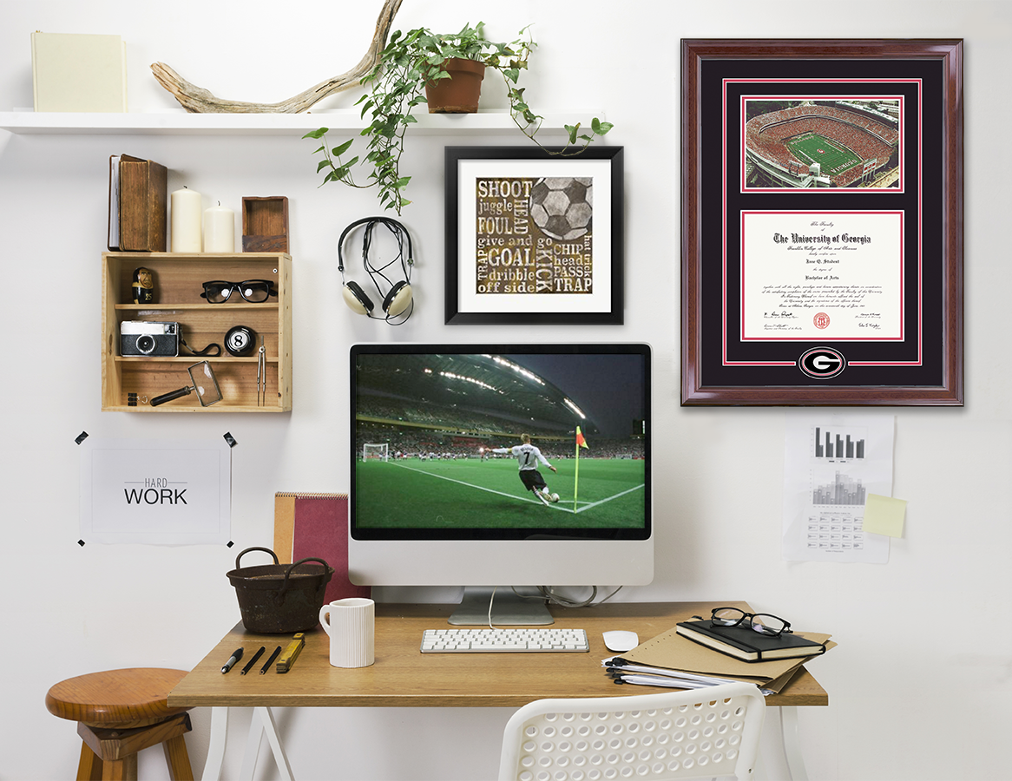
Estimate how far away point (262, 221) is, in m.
1.870
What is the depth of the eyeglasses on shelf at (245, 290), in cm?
182.8
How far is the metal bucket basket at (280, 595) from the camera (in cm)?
158.9
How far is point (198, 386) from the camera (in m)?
1.850
